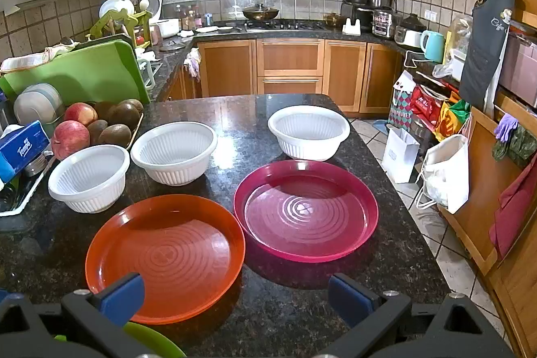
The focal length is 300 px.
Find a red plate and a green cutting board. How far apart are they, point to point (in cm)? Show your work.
Red plate: pixel (304, 211), depth ≈ 40.7 cm
Green cutting board: pixel (104, 71), depth ≈ 66.5 cm
Gap in the image plane ≈ 55.2 cm
Depth gap = 66.5 − 40.7 = 25.8 cm
Total distance = √(gap in the image plane² + depth gap²) = √(55.2² + 25.8²) = 60.9 cm
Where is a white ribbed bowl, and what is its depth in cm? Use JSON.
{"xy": [173, 152], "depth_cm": 50.4}
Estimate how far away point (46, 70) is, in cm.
62.1
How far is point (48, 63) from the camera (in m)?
0.604
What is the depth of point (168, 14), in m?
2.522
